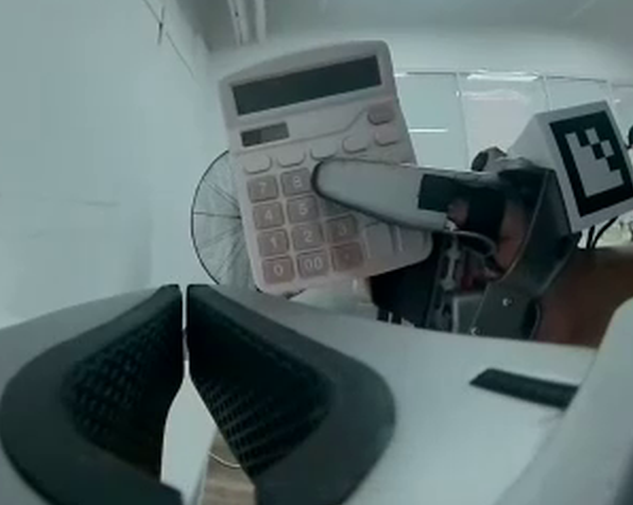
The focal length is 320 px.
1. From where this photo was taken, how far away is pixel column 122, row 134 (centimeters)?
Approx. 106.0 cm
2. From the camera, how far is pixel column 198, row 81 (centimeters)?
Approx. 211.1 cm
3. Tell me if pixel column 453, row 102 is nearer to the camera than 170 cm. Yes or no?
No
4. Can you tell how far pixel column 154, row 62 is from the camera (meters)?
Approx. 1.272 m
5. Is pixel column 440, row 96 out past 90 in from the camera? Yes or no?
Yes
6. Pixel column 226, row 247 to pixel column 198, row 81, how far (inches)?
Approx. 58.8 in
